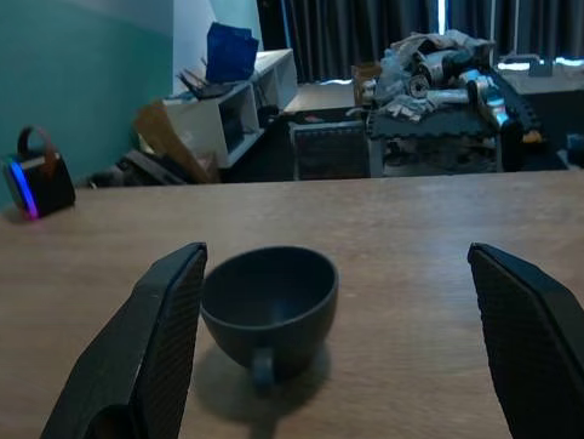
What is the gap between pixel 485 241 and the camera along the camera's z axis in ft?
1.458

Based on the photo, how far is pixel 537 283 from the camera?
8.5 centimetres

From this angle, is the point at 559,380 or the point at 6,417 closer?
the point at 559,380

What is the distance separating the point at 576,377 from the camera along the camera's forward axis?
0.071 m

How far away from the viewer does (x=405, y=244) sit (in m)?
0.462

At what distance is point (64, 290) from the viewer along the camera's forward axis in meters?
0.471

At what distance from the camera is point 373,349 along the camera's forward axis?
0.341 m

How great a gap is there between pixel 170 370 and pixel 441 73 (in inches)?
77.52

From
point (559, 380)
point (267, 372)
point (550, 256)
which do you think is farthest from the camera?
point (550, 256)

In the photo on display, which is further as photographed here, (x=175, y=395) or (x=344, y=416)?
(x=344, y=416)

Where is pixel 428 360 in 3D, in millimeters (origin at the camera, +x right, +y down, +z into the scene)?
(88, 91, 326)

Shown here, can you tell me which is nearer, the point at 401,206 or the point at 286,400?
the point at 286,400

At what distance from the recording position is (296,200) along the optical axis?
0.587m

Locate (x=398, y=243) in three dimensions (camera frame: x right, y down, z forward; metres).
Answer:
(0.099, 0.022, 0.464)

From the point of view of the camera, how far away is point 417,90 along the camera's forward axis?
6.019 feet

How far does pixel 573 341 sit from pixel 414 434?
0.229 metres

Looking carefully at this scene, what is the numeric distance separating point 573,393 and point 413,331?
0.290 meters

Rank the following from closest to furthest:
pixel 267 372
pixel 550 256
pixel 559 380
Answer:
pixel 559 380
pixel 267 372
pixel 550 256

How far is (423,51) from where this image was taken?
198.2 cm

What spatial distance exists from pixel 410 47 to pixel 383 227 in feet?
5.534

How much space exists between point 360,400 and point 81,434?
0.264 m

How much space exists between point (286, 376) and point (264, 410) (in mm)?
24

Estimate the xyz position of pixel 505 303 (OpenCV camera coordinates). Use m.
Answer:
(0.039, 0.015, 0.092)
